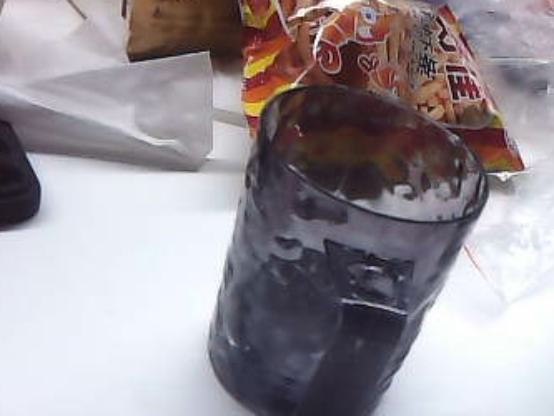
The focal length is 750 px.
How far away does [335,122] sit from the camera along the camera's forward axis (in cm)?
26.9

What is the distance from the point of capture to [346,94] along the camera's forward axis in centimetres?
26.3

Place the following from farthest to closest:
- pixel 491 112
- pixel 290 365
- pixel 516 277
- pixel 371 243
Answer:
pixel 491 112, pixel 516 277, pixel 290 365, pixel 371 243

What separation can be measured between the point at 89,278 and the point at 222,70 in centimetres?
19.1

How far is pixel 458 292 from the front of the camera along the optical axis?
1.149ft

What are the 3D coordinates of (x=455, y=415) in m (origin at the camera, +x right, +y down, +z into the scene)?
(0.069, 0.081, 0.285)

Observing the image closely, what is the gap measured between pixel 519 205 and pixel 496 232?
39 millimetres

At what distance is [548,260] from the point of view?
390 mm

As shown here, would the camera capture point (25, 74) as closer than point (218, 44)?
Yes

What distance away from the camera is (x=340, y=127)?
271mm

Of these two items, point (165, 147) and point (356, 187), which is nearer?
point (356, 187)

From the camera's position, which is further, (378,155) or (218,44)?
(218,44)

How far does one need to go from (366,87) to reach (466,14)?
18.4 cm

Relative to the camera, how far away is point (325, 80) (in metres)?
0.374

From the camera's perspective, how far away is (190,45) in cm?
45.3

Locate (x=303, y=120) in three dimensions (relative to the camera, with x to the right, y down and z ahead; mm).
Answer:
(9, -30, 264)

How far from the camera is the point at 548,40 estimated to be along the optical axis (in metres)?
0.546

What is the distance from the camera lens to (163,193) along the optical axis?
35.8cm

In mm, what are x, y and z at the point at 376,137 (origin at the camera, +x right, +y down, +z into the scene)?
(36, -26, 273)

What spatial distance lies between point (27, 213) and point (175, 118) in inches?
3.34

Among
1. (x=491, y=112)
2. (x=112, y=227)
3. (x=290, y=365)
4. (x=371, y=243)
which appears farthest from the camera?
(x=491, y=112)

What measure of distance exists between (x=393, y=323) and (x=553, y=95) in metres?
0.425

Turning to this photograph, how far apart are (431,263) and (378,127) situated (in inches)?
2.66
